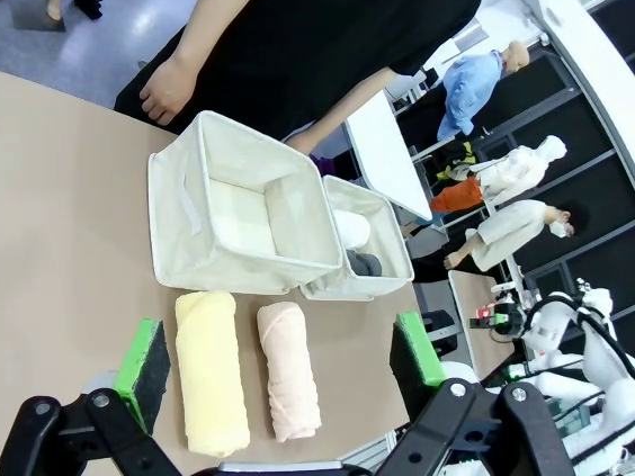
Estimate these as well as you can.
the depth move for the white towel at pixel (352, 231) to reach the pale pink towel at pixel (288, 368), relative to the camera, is closer
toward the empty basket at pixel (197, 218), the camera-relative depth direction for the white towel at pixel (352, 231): closer
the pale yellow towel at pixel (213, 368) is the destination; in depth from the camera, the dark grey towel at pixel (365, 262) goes closer
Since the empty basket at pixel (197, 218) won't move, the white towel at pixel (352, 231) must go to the left in the image to meet it.
